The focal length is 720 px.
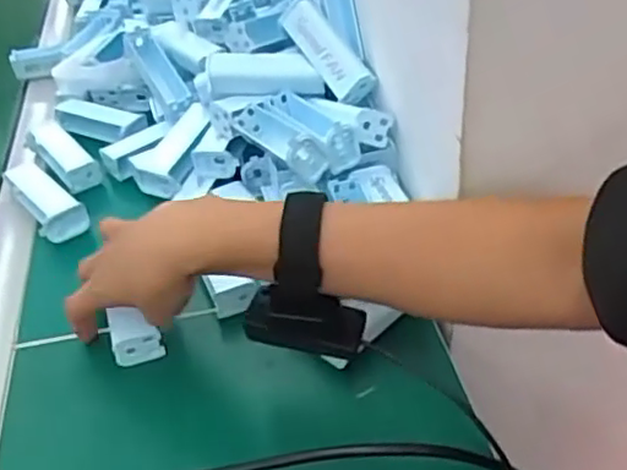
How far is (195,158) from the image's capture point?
24.75 inches

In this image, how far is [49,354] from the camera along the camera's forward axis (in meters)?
0.518

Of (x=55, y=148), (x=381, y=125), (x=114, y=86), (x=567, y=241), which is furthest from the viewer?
(x=114, y=86)

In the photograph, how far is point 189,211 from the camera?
16.44 inches

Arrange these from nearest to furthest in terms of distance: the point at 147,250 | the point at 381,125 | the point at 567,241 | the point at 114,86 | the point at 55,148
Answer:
1. the point at 567,241
2. the point at 147,250
3. the point at 381,125
4. the point at 55,148
5. the point at 114,86

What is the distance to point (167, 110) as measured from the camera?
725 mm

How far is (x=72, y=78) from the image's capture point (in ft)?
2.535

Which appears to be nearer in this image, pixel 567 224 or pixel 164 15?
pixel 567 224

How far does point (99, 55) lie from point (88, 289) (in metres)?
0.425

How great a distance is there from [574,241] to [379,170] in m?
0.227

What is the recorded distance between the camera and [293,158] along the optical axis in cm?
53.1

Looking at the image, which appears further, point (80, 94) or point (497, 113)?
point (80, 94)

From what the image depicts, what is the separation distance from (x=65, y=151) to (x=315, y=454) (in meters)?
0.436

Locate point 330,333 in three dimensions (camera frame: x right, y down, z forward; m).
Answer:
(0.010, 0.057, 0.419)

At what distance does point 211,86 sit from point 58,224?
0.176 metres

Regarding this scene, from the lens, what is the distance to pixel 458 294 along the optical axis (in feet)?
1.262

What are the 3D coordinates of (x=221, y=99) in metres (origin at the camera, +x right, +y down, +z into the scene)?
(-0.080, -0.116, 0.618)

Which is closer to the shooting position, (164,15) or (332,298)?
(332,298)

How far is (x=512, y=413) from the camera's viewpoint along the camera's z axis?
568mm

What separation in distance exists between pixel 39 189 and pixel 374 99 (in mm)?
314

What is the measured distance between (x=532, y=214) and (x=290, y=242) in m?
0.131

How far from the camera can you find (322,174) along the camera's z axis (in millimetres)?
549

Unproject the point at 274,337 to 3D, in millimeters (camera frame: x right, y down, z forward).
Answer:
(-23, 61, 427)
